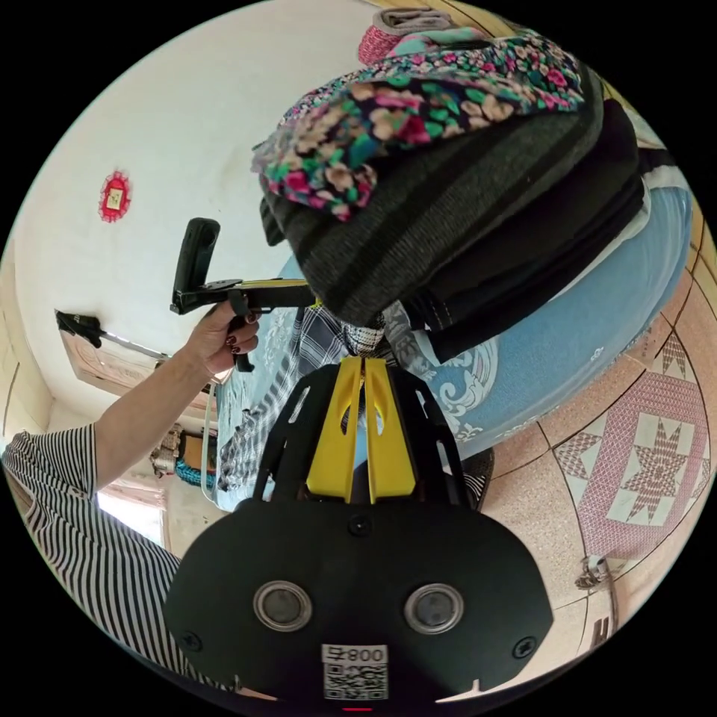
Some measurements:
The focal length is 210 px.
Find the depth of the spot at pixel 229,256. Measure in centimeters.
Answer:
70.1 cm
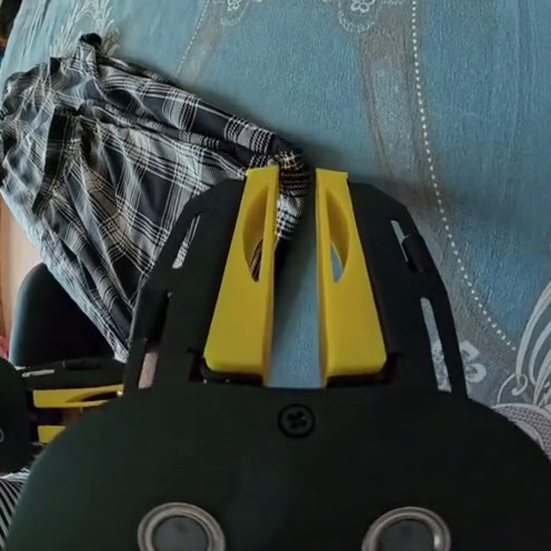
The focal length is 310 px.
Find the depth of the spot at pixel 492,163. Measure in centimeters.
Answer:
11.3 cm
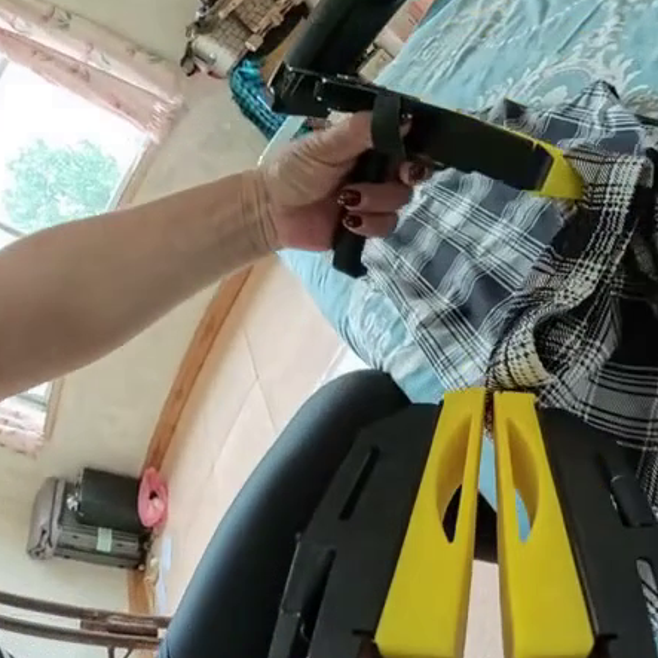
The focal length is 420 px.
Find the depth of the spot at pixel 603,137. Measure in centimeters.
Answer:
23.4 cm
